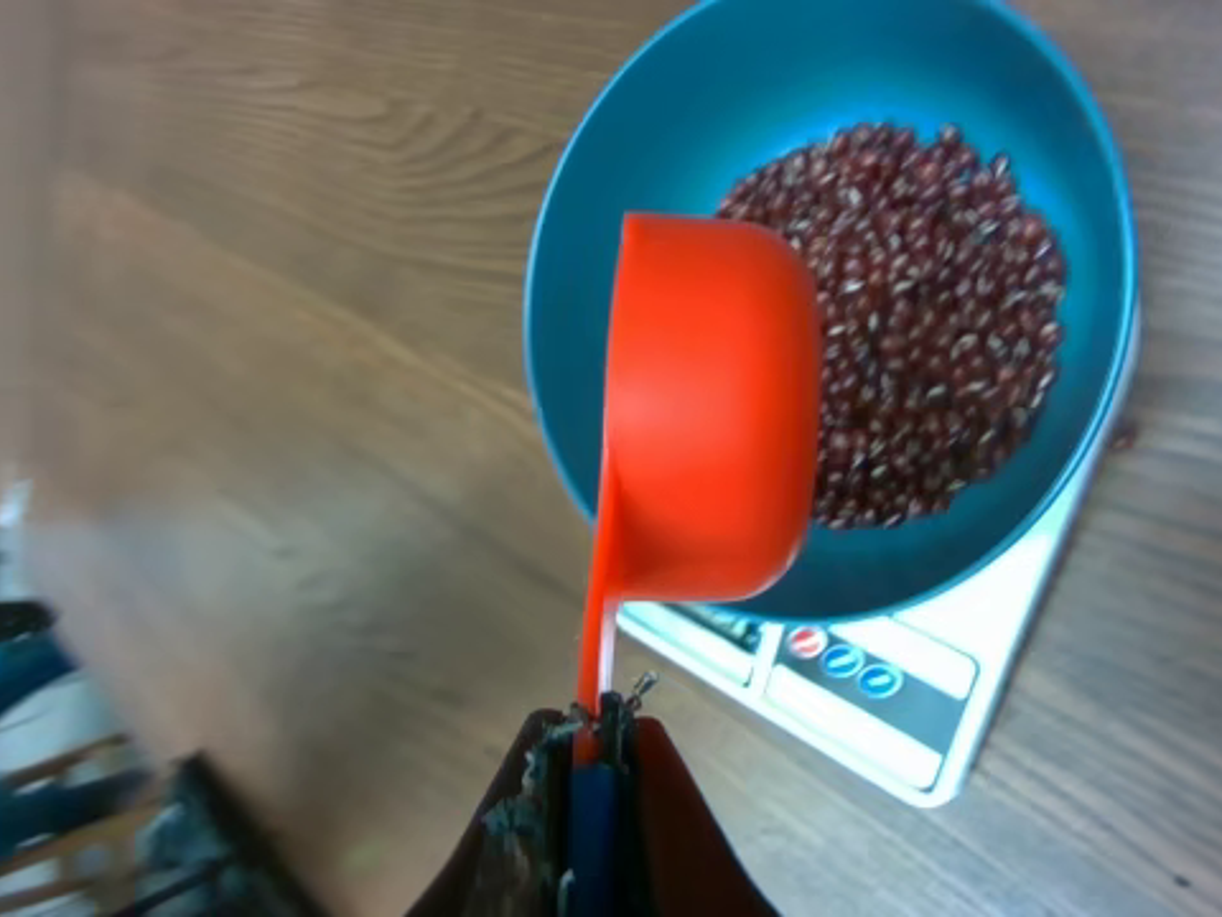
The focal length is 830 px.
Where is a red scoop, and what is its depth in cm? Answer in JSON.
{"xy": [706, 383], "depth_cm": 9.3}
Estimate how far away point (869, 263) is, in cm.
24.4
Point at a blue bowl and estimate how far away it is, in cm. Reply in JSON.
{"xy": [571, 281], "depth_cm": 26.9}
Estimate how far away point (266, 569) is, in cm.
55.2
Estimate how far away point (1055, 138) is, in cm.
19.6
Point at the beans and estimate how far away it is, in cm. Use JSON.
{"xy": [927, 281], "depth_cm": 23.5}
